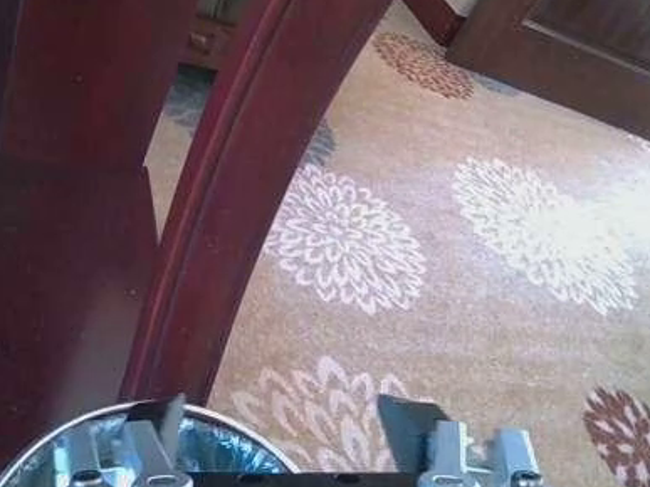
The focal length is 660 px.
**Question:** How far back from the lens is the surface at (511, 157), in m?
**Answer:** The surface at (511, 157) sits about 1.60 meters away.

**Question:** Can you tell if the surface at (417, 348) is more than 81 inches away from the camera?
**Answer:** No.

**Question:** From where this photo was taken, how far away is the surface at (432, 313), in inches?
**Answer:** Estimated at 41 inches.

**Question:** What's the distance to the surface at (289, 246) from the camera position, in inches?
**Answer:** Roughly 39 inches from the viewpoint.

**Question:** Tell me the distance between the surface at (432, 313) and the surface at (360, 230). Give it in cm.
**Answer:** 18 centimeters or so.

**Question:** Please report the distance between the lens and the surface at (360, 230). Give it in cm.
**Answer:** Depth: 111 centimeters.

